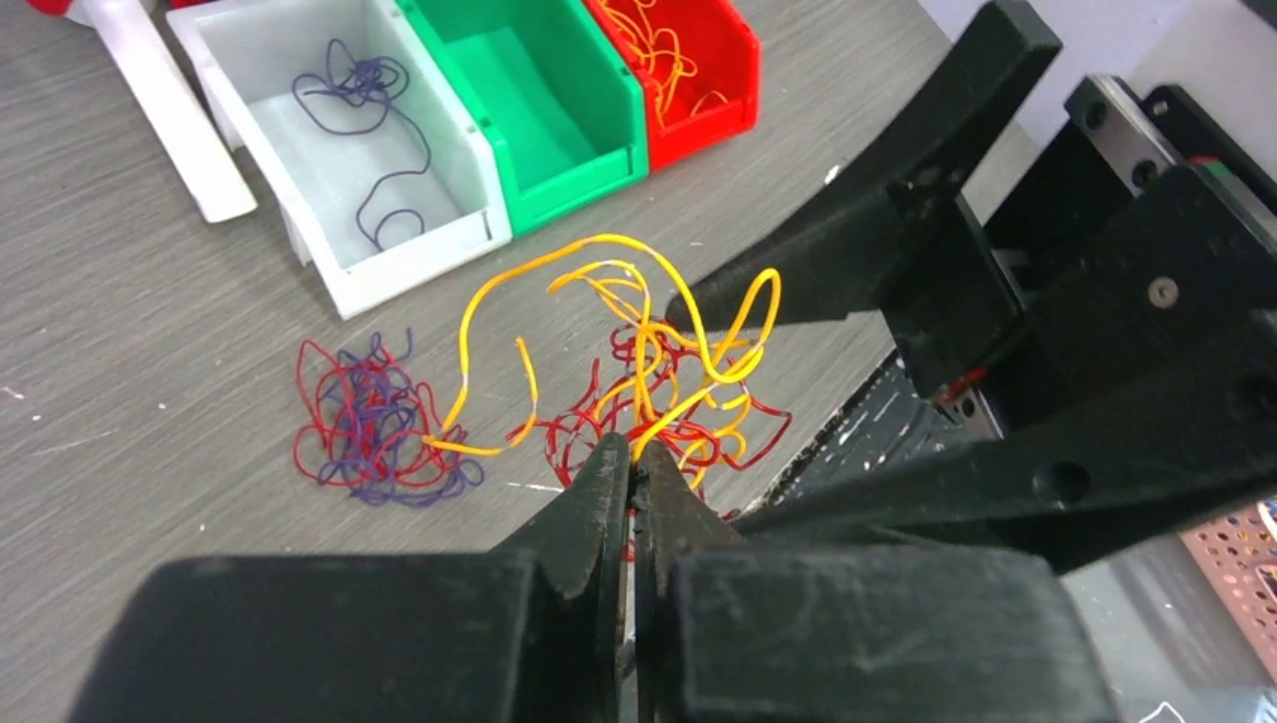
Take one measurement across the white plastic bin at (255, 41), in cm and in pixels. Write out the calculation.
Actual span ≈ 12.2 cm
Edges: (264, 173), (436, 66)
Apparent span = √((436 - 264)² + (173 - 66)²) = 203 px
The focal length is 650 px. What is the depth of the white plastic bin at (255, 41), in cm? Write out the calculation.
Distance from the camera = focal length × actual span / apparent span = 650 × 12.2 / 203 = 39.1 cm
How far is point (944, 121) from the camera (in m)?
0.162
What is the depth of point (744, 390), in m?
0.473
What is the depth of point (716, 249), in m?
0.528
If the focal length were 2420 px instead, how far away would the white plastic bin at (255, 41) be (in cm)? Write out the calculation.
Distance from the camera = focal length × actual span / apparent span = 2420 × 12.2 / 203 = 145.4 cm
